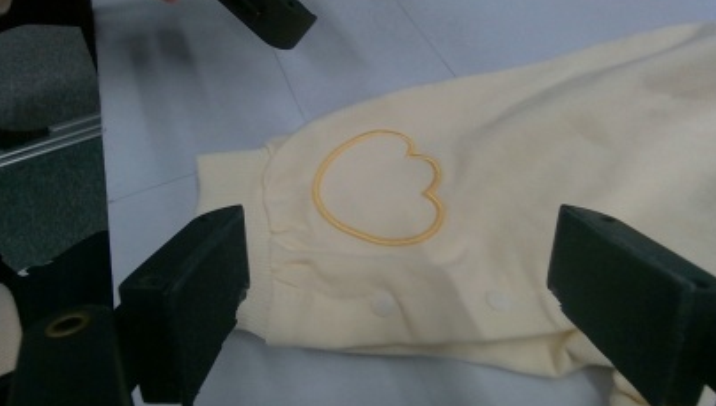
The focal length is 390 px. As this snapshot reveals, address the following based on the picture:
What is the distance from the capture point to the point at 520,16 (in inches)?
9.98

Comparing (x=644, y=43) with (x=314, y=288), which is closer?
(x=314, y=288)

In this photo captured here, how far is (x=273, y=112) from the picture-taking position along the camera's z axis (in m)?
0.22

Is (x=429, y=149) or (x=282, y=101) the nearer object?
(x=429, y=149)

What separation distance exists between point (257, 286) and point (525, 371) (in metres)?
0.10

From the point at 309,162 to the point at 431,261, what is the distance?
0.235 feet

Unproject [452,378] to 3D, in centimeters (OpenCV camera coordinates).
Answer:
(3.6, 6.7, 14.6)

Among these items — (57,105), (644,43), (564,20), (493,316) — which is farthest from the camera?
(57,105)

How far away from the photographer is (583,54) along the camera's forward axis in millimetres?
207

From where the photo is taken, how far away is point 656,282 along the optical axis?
0.07m

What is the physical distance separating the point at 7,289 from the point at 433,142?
0.29m

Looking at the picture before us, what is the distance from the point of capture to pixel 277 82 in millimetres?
230

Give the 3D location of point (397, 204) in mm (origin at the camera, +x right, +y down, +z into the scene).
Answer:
(17, 1, 167)

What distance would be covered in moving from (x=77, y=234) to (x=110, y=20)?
0.84 metres

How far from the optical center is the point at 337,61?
0.24 m

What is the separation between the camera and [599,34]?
242 millimetres

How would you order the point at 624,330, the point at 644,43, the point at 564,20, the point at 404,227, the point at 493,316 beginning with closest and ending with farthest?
the point at 624,330, the point at 493,316, the point at 404,227, the point at 644,43, the point at 564,20

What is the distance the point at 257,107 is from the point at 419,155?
0.10 meters

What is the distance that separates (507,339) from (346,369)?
0.06 meters

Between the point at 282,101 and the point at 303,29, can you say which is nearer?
the point at 303,29

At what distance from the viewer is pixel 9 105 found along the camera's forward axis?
114.2 centimetres

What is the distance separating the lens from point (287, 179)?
171 mm

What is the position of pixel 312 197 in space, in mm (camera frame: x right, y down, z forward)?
(-20, -2, 171)
